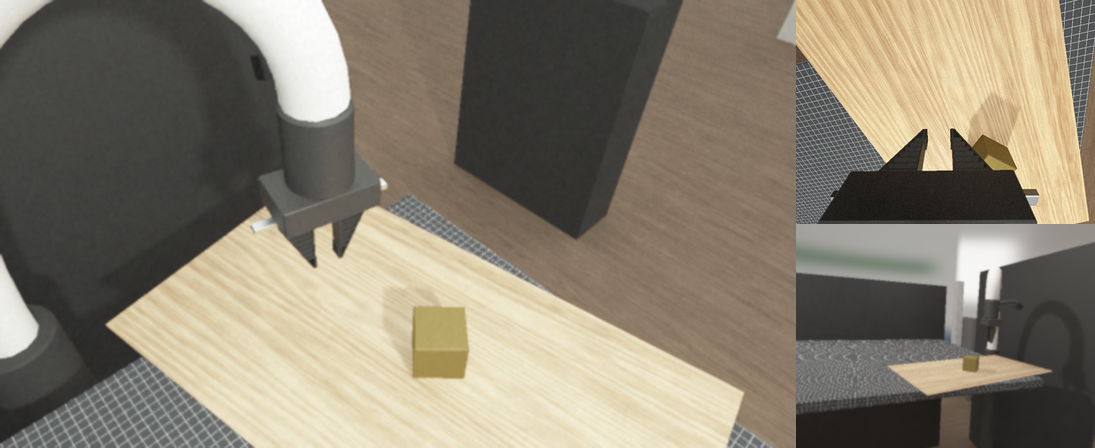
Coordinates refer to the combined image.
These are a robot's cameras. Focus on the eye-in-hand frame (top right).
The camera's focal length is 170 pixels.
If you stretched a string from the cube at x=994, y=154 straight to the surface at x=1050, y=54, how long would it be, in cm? Around 16.0 centimetres
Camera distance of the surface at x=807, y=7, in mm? Around 220 millimetres
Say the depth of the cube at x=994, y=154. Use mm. Around 258 millimetres
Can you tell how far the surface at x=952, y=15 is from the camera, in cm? Around 21.9 centimetres
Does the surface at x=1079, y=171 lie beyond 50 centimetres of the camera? No
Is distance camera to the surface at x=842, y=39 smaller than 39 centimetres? Yes
